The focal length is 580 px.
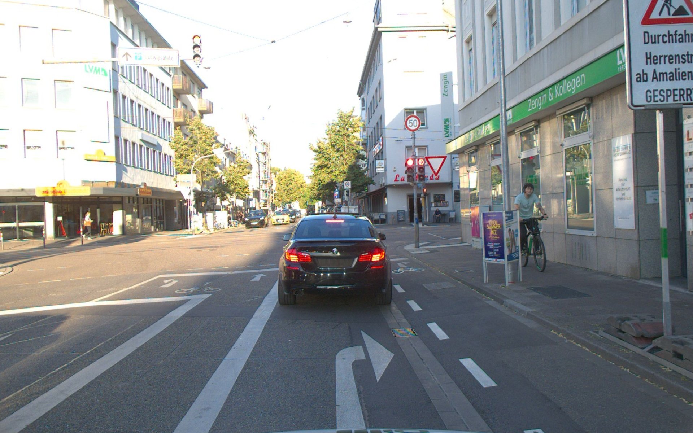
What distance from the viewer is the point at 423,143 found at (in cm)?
5034

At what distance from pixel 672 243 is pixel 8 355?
988 cm

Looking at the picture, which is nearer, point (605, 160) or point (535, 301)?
point (535, 301)

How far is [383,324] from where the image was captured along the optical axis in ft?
26.7

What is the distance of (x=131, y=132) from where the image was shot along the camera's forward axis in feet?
143

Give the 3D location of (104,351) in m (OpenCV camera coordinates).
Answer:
(-2.79, 1.49, 6.58)

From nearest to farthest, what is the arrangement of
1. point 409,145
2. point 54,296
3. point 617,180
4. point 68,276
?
point 617,180 → point 54,296 → point 68,276 → point 409,145

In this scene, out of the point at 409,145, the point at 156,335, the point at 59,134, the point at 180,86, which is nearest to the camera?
the point at 156,335

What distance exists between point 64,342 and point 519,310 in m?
5.96

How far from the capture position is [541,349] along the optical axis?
6.14 meters

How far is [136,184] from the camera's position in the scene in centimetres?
4423

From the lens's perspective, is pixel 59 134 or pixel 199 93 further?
pixel 199 93

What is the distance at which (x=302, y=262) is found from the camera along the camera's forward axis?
29.1 feet

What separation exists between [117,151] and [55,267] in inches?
953

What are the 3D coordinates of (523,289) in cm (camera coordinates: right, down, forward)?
(282, 120, 959)

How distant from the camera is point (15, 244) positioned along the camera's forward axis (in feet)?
116

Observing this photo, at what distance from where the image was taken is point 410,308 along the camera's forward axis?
30.0ft

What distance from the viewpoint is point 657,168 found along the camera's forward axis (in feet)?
32.4

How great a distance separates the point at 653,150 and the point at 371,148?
5518 cm

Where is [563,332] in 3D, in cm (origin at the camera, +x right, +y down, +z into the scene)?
(244, 132, 672)

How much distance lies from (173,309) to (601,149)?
827 cm

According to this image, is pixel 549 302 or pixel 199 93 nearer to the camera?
pixel 549 302

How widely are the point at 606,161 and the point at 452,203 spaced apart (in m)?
39.8
